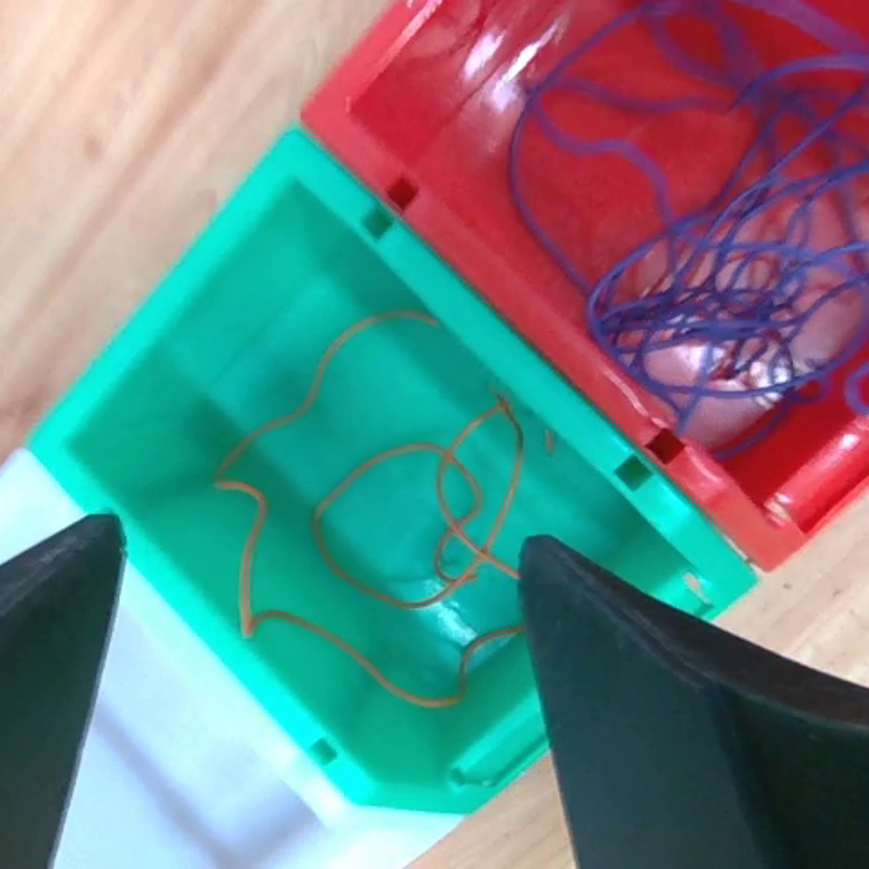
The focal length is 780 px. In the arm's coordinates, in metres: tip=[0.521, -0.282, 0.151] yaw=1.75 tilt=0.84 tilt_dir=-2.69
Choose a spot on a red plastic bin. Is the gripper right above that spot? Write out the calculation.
Red plastic bin: pixel (411, 113)
Where the gripper would land: (428, 469)
Error right in the image: about -0.001 m
Error up in the image: about 0.110 m
Image right, in the arm's axes = (cos(yaw), sin(yaw)) = (cos(1.75), sin(1.75)) = (-0.178, 0.984)
Image up, in the arm's axes = (-sin(yaw), cos(yaw)) = (-0.984, -0.178)
Move = error right * image right + error up * image up = -0.001 * (-0.178, 0.984) + 0.110 * (-0.984, -0.178) = (-0.108, -0.021) m
Goal = tip + move = (0.521, -0.282) + (-0.108, -0.021) = (0.413, -0.303) m
Length of the move = sqrt((-0.108)^2 + (-0.021)^2) = 0.110 m
Lined up (within 0.02 m)? 0.110 >= 0.02, so no
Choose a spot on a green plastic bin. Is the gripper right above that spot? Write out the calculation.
Green plastic bin: pixel (305, 261)
Where the gripper would land: (428, 469)
Error right in the image: about -0.039 m
Error up in the image: about 0.070 m
Image right, in the arm's axes = (cos(yaw), sin(yaw)) = (cos(1.75), sin(1.75)) = (-0.178, 0.984)
Image up, in the arm's axes = (-sin(yaw), cos(yaw)) = (-0.984, -0.178)
Move = error right * image right + error up * image up = -0.039 * (-0.178, 0.984) + 0.070 * (-0.984, -0.178) = (-0.062, -0.051) m
Goal = tip + move = (0.521, -0.282) + (-0.062, -0.051) = (0.459, -0.333) m
Length of the move = sqrt((-0.062)^2 + (-0.051)^2) = 0.080 m
Lined up (within 0.02 m)? 0.080 >= 0.02, so no
